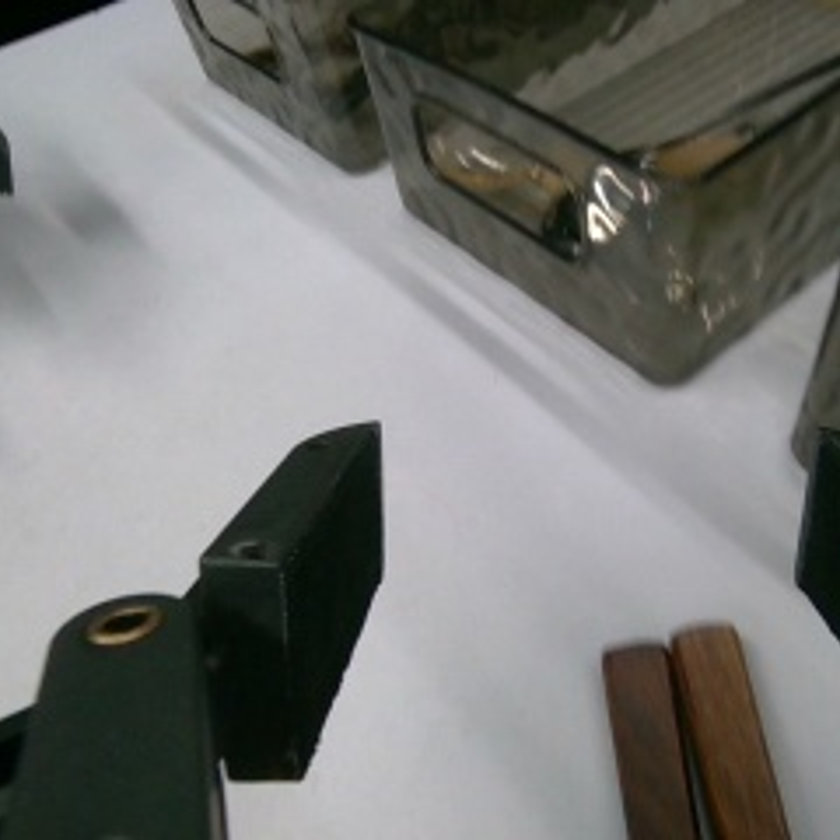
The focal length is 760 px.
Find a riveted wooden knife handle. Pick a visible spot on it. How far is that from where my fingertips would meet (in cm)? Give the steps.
Where the fingertips would meet: at (577, 464), depth ≈ 11.2 cm
Riveted wooden knife handle: at (743, 796), depth ≈ 15.6 cm
Ahead = object depth − fingertip depth = 15.6 − 11.2 = 4.4 cm
Right of the fingertips ≈ 3.8 cm
Down from the fingertips ≈ 7.1 cm
Distance = √(ahead² + right² + down²) = √(4.4² + 3.8² + 7.1²) = 9.2 cm
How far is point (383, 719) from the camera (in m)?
0.185
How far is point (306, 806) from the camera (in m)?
0.175
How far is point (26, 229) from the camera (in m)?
0.343
